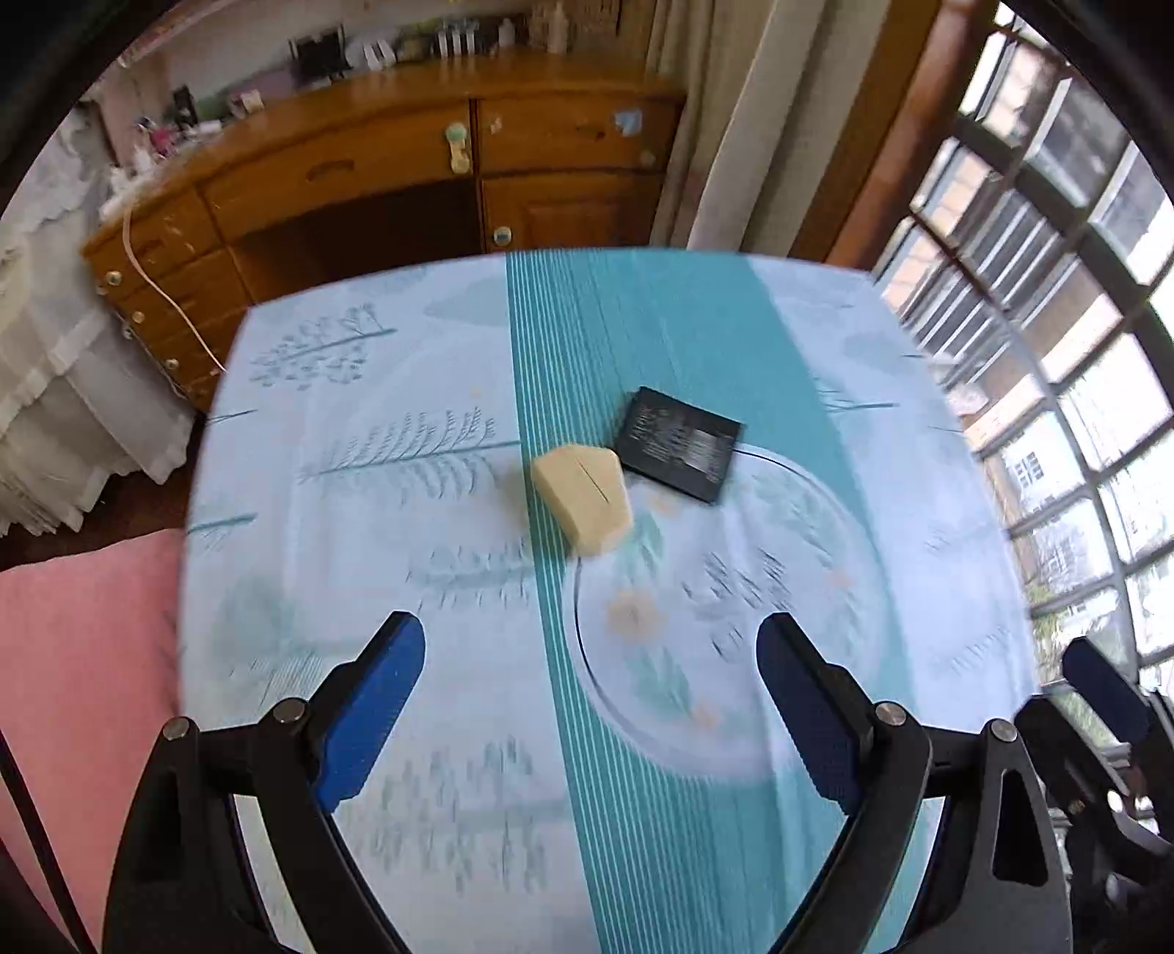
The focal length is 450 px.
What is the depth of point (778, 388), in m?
0.305
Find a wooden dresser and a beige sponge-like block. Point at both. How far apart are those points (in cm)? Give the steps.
Wooden dresser: pixel (397, 166), depth ~ 53.0 cm
Beige sponge-like block: pixel (580, 481), depth ~ 23.3 cm
Offset in the image plane ~ 59.3 cm
Depth offset = 53.0 - 23.3 = 29.7 cm
Total distance = sqrt(offset in the image plane**2 + depth offset**2) = sqrt(59.3**2 + 29.7**2) = 66.3 cm
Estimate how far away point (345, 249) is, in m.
0.684
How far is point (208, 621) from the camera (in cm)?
20.2
